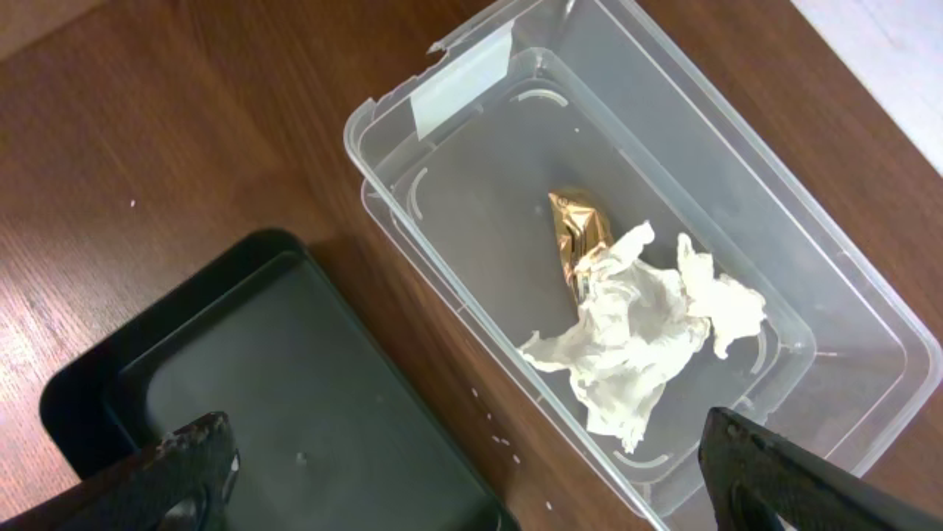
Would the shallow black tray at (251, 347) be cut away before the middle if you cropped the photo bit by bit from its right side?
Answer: No
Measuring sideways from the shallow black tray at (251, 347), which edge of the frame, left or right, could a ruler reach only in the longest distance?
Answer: Right
